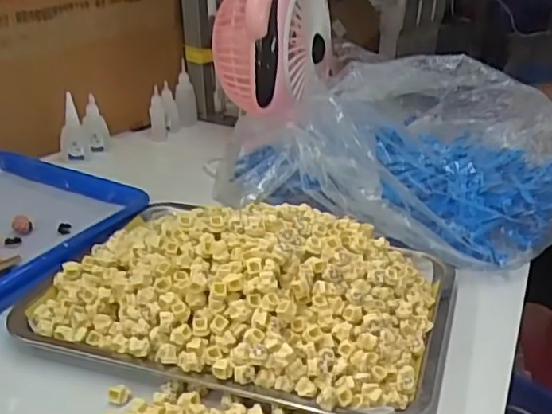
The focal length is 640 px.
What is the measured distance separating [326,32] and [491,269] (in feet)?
1.563

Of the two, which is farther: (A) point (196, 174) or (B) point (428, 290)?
(A) point (196, 174)

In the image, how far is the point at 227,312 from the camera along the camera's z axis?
49.3cm

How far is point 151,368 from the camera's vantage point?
1.606ft

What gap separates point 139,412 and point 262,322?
0.108 meters

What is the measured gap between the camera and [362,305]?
517 millimetres

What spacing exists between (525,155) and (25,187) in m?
0.604

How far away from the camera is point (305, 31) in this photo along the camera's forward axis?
0.916 metres

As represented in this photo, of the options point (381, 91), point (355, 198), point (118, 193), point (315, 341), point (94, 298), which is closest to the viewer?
point (315, 341)

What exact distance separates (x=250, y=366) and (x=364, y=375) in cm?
8.6

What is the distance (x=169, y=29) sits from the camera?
3.246 ft

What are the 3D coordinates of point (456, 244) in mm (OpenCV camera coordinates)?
(188, 39, 653)

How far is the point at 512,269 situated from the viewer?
25.65 inches

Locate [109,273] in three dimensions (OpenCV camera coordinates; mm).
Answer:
(-140, 56, 549)

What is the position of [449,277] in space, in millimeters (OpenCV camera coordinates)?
(172, 70, 620)

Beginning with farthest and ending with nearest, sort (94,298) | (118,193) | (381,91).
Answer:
(381,91) → (118,193) → (94,298)

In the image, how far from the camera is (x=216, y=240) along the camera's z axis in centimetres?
55.1

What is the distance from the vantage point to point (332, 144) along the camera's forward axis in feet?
2.202

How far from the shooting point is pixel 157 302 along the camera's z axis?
19.89 inches

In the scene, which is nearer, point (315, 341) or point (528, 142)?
point (315, 341)

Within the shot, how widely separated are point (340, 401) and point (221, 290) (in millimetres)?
125

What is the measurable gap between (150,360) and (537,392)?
575mm
